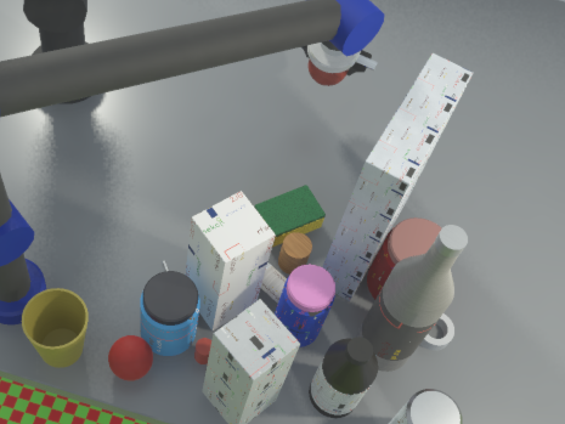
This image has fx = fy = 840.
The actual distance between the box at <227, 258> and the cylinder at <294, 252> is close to 0.204 m.
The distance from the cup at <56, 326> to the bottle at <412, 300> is 0.459 m.
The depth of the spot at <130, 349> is 1.031 m.
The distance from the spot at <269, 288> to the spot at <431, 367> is 0.242 m.
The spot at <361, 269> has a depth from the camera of 1.093 m.
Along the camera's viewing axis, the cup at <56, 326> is 1.079 m out.
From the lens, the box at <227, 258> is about 0.954 m away.
